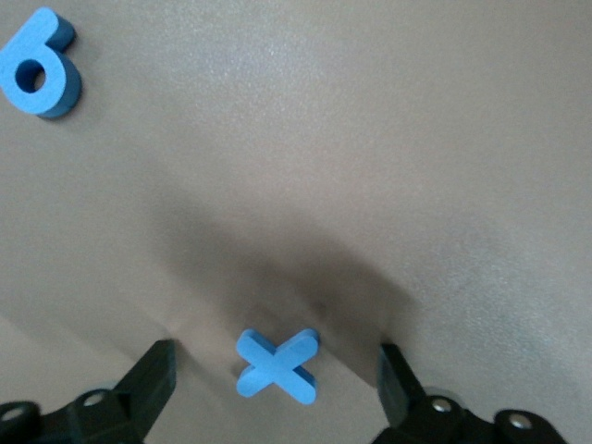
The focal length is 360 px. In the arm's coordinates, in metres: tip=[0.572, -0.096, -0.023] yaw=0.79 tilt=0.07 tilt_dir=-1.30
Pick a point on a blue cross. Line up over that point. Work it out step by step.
Blue cross: pixel (277, 364)
Spot straight below the gripper: (276, 361)
Offset right in the picture: about 0.004 m
Offset up in the picture: about 0.012 m
Picture right, in the arm's axes = (cos(yaw), sin(yaw)) = (cos(0.79), sin(0.79)) = (0.704, 0.710)
Picture up, in the arm's axes = (-sin(yaw), cos(yaw)) = (-0.710, 0.704)
Move = offset right * picture right + offset up * picture up = 0.004 * (0.704, 0.710) + 0.012 * (-0.710, 0.704) = (-0.006, 0.011) m
Target = tip + move = (0.572, -0.096) + (-0.006, 0.011) = (0.566, -0.085) m
Distance to move = sqrt((-0.006)^2 + 0.011^2) = 0.013 m
Lined up before moving (within 0.02 m)? 0.013 < 0.02, so yes
